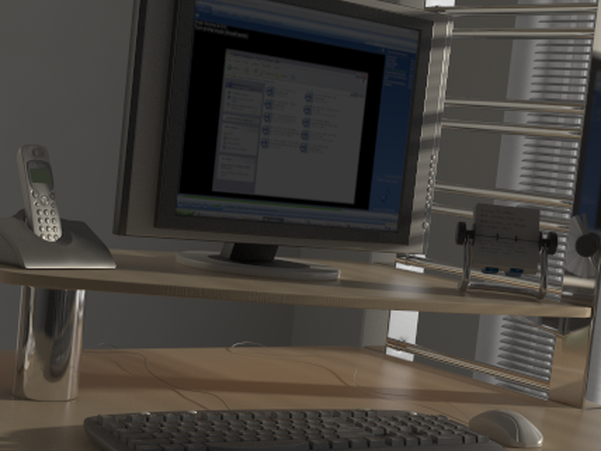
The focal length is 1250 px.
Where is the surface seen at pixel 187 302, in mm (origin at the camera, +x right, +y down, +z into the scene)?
(-324, 225, 3649)

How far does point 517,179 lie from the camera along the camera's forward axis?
3.27 m

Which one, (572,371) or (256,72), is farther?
(572,371)

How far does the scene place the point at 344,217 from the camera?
73.3 inches

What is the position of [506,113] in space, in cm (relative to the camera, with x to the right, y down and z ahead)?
(53, -29, 322)

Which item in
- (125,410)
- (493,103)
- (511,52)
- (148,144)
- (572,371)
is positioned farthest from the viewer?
(511,52)

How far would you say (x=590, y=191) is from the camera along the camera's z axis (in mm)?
1880

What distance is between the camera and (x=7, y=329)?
3332mm

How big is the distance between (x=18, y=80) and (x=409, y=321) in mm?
1464

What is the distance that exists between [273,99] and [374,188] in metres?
0.22

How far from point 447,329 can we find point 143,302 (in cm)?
87

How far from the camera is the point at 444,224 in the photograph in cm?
337

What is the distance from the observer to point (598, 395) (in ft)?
6.19

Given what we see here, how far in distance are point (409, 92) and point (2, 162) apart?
1654mm

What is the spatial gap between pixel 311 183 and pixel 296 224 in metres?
0.06

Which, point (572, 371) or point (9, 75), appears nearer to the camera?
point (572, 371)

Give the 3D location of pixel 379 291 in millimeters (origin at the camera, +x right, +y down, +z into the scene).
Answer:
(112, 93, 1750)

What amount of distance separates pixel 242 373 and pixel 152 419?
0.50 meters

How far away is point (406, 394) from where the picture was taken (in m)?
1.84

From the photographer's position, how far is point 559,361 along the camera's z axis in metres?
1.91

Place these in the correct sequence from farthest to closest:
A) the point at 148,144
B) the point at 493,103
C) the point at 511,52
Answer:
the point at 511,52, the point at 493,103, the point at 148,144

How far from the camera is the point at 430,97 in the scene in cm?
194
